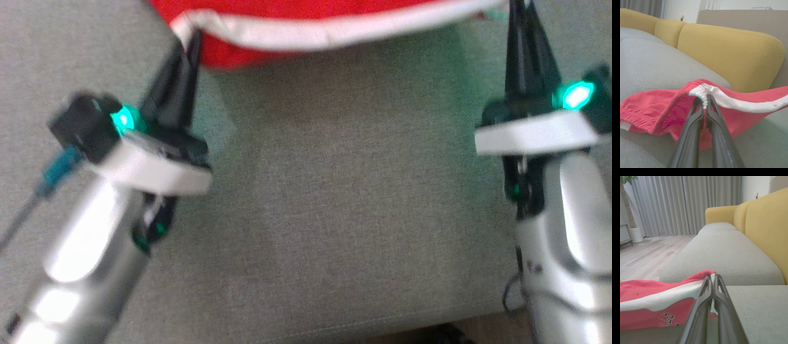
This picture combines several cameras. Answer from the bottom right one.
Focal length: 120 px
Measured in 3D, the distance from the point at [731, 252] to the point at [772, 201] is 38 cm.
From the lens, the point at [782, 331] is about 17 cm away.
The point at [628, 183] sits 329 cm from the camera.
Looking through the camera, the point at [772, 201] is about 66 cm away.
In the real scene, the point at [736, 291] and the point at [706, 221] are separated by 260 cm, point to point.
